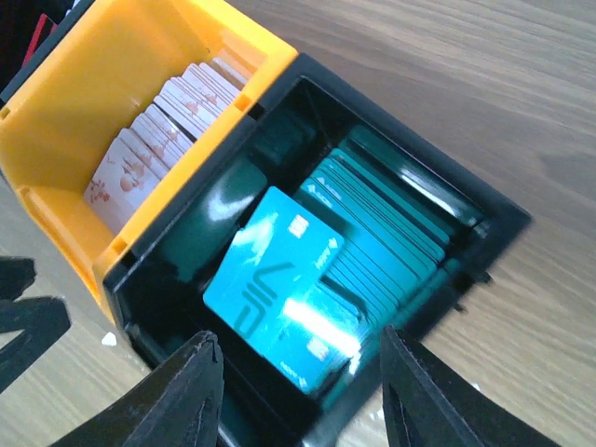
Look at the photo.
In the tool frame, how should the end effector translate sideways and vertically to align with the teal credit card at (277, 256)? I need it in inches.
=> left 0.5 and down 1.4
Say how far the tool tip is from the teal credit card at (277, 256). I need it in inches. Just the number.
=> 4.5
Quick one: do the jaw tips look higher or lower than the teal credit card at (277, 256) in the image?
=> lower
